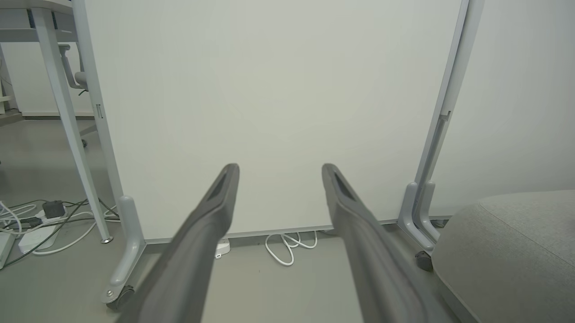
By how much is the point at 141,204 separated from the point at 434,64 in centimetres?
99.4

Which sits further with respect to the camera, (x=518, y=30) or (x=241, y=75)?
(x=518, y=30)

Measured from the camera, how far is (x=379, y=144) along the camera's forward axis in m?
0.725

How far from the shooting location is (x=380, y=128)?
0.705 metres

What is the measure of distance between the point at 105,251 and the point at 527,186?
5.722 feet

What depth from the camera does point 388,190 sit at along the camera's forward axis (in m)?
0.805

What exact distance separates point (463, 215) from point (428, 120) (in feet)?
1.071

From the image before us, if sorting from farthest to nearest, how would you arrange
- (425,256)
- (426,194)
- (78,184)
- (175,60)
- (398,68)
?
(78,184) → (426,194) → (425,256) → (398,68) → (175,60)

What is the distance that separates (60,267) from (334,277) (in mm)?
899

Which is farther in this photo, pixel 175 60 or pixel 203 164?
pixel 203 164

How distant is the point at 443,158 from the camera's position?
2.601 ft

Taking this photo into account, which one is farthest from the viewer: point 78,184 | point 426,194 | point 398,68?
point 78,184

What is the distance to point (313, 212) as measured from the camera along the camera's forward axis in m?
0.782

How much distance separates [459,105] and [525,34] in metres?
0.299

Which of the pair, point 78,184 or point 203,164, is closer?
point 203,164

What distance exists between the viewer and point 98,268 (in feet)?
2.240

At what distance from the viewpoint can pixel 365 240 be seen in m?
0.066

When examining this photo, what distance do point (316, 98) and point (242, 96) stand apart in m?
0.208

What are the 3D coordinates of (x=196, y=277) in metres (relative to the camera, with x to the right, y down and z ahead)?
(-0.027, 0.036, 0.063)

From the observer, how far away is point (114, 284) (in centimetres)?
56.3

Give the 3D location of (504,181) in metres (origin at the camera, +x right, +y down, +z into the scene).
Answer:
(0.915, 0.113, 0.891)

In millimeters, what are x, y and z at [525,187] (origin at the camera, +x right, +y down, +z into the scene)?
(1065, 149, 932)

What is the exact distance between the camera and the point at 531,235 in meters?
0.401
